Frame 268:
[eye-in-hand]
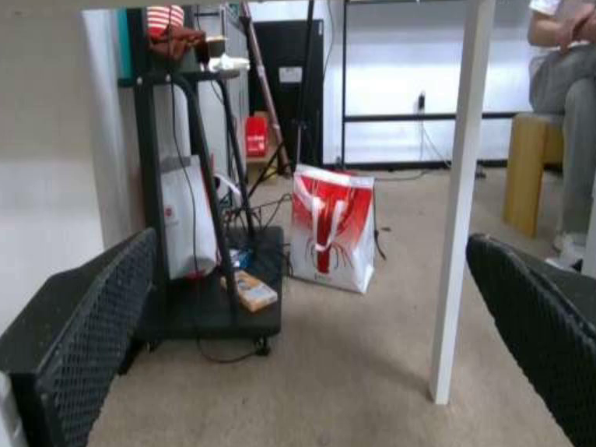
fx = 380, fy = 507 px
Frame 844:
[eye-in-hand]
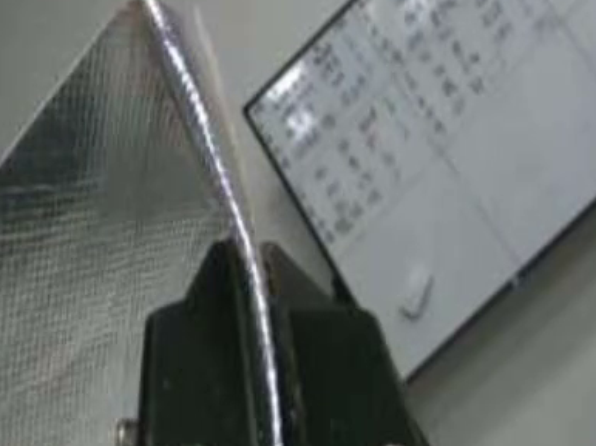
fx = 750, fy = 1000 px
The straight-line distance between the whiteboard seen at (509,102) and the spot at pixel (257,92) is 0.81 m.
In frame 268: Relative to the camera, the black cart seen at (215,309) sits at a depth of 1.09 m.
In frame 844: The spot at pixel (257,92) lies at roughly 2.64 m from the camera.
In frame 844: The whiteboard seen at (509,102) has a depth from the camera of 2.51 m.
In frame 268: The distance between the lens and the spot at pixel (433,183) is 2.64 m.
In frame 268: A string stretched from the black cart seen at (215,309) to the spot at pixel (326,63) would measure 2.04 m.
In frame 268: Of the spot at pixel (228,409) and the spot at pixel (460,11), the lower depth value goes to the spot at pixel (228,409).
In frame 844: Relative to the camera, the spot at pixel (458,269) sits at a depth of 2.47 m.
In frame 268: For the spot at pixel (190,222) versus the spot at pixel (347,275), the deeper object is the spot at pixel (347,275).
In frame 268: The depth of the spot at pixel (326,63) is 2.78 m.
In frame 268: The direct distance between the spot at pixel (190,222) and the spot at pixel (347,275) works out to 0.56 m.
